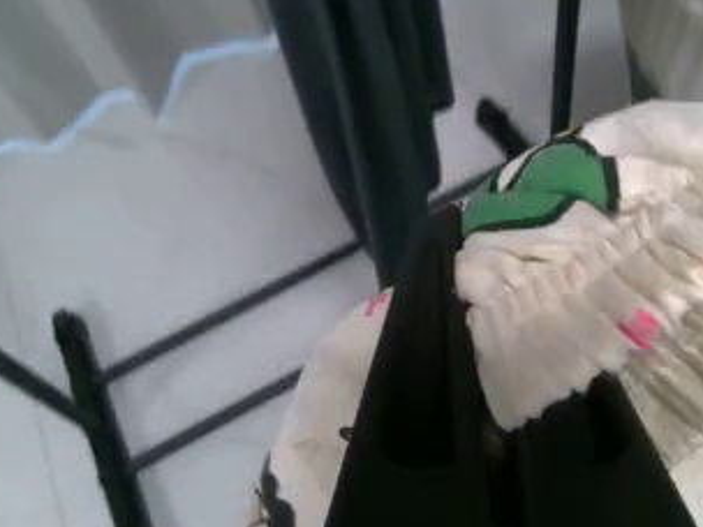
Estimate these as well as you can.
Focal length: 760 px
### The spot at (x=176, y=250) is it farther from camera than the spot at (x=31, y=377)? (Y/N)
Y

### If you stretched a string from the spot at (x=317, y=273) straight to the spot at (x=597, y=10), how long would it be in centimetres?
roughly 68.5 centimeters

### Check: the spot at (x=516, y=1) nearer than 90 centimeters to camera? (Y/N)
N

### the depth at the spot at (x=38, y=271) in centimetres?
roughly 120.1 centimeters

